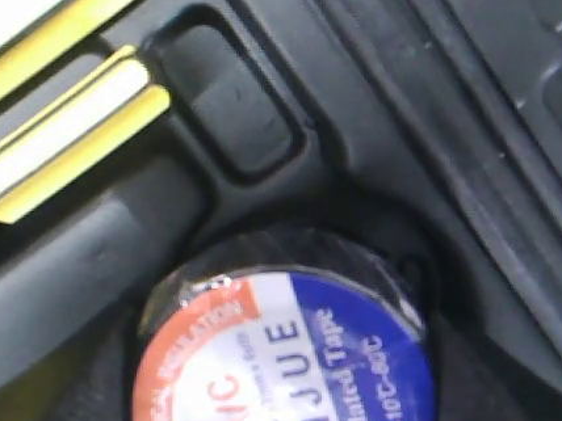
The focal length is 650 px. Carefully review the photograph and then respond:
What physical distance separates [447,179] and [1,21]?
0.082 m

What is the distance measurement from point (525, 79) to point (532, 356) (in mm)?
52

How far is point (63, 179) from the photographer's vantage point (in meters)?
0.118

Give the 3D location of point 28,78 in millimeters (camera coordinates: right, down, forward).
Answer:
(-45, -24, 115)

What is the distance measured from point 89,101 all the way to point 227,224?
34 mm

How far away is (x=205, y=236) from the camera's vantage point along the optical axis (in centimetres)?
12.3

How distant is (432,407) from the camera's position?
0.109 meters

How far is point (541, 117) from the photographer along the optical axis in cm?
11.3

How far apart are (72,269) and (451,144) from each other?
0.241 feet

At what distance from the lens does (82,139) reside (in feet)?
0.380

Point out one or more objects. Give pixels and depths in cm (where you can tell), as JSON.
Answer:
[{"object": "black tape roll", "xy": [285, 396], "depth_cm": 10.6}, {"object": "black toolbox", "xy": [235, 121]}]

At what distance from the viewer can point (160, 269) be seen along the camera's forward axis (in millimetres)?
123

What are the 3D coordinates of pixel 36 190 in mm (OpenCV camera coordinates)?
(-45, -4, 118)

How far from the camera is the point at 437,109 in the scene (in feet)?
0.371

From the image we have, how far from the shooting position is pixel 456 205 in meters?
0.118
